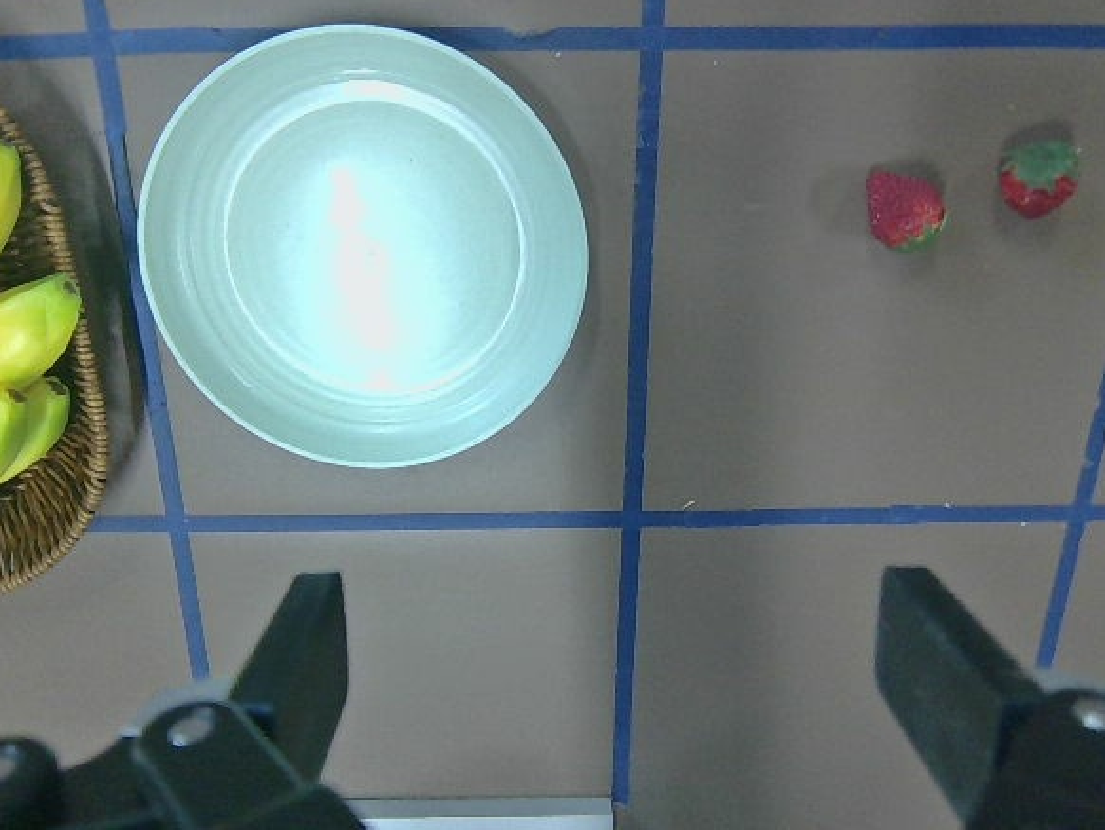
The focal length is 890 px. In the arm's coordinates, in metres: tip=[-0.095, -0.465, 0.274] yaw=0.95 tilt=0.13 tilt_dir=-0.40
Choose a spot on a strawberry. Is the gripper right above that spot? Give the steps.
Strawberry: pixel (904, 204)
Spot straight below the gripper: (566, 270)
Offset right in the image ≈ 0.147 m
Offset up in the image ≈ 0.028 m
Image right, in the arm's axes = (cos(yaw), sin(yaw)) = (cos(0.95), sin(0.95)) = (0.582, 0.813)
Image up, in the arm's axes = (-sin(yaw), cos(yaw)) = (-0.813, 0.582)
Move = offset right · image right + offset up · image up = 0.147 · (0.582, 0.813) + 0.028 · (-0.813, 0.582) = (0.063, 0.136) m
Target = tip + move = (-0.095, -0.465) + (0.063, 0.136) = (-0.032, -0.329) m
Distance to move = √(0.063² + 0.136²) = 0.150 m
Lined up (within 0.02 m)? 0.150 ≥ 0.02, so no
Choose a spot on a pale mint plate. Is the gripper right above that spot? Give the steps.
Pale mint plate: pixel (365, 232)
Spot straight below the gripper: (566, 270)
Offset right in the image ≈ -0.092 m
Offset up in the image ≈ 0.018 m
Image right, in the arm's axes = (cos(yaw), sin(yaw)) = (cos(0.95), sin(0.95)) = (0.582, 0.813)
Image up, in the arm's axes = (-sin(yaw), cos(yaw)) = (-0.813, 0.582)
Move = offset right · image right + offset up · image up = -0.092 · (0.582, 0.813) + 0.018 · (-0.813, 0.582) = (-0.068, -0.064) m
Target = tip + move = (-0.095, -0.465) + (-0.068, -0.064) = (-0.163, -0.529) m
Distance to move = √((-0.068)² + (-0.064)²) = 0.093 m
Lined up (within 0.02 m)? 0.093 ≥ 0.02, so no
